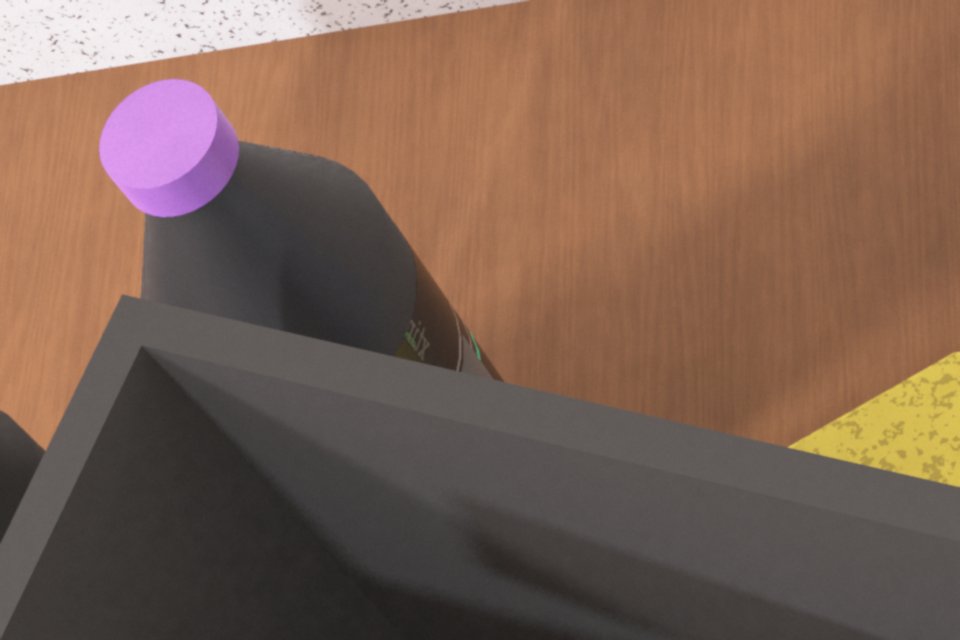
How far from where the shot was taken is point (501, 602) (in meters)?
0.704

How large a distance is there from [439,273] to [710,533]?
30.5 cm

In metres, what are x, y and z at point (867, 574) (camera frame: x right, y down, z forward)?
(0.078, 0.051, 0.585)

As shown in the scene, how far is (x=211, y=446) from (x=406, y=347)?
3.23 inches

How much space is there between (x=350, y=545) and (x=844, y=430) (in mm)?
157

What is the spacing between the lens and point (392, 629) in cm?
76.4

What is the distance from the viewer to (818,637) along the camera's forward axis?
2.078ft

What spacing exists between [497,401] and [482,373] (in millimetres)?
184

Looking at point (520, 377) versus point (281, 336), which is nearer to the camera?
point (281, 336)

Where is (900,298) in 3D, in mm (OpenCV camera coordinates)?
(121, -6, 836)

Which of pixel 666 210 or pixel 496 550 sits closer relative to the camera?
pixel 496 550

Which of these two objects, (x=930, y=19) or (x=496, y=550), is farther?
(x=930, y=19)

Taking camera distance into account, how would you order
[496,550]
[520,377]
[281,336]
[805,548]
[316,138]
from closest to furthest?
[805,548] → [281,336] → [496,550] → [520,377] → [316,138]

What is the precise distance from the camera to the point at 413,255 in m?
0.744

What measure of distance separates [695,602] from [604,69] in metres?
0.301

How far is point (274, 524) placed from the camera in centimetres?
70.0

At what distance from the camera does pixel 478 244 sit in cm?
89.4

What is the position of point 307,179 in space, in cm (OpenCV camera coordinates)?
(-4.2, -3.4, 71.0)

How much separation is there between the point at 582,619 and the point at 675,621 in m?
0.034

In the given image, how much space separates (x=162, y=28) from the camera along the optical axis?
958mm

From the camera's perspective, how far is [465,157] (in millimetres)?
912

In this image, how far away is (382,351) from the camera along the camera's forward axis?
0.726 meters

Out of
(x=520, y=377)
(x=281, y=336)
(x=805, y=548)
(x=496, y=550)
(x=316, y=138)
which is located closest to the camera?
(x=805, y=548)
